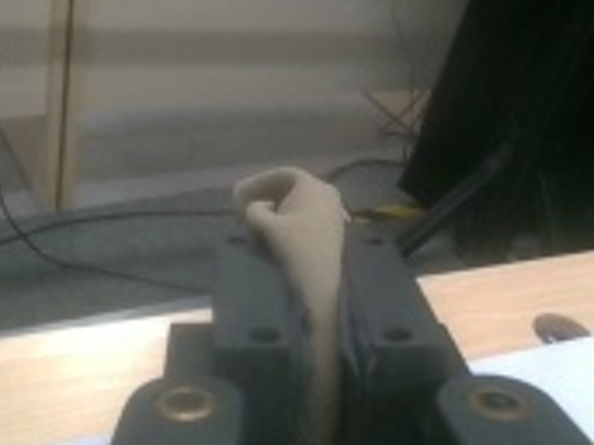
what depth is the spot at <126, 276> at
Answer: Approx. 147cm.
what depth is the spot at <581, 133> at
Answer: Approx. 159cm.
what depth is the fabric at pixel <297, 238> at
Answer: Approx. 10cm.
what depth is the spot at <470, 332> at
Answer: Approx. 56cm.
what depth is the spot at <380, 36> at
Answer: Approx. 173cm.
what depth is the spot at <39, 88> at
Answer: Approx. 140cm.
